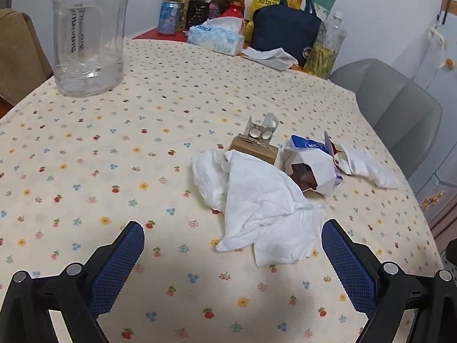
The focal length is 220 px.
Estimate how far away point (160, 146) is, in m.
0.23
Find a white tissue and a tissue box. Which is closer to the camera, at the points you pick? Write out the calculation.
White tissue: pixel (269, 213), depth ≈ 16.5 cm
Tissue box: pixel (216, 39), depth ≈ 50.9 cm
Compare the depths: 16.5 < 50.9
Answer: white tissue
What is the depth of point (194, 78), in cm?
37.7
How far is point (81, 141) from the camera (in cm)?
20.3
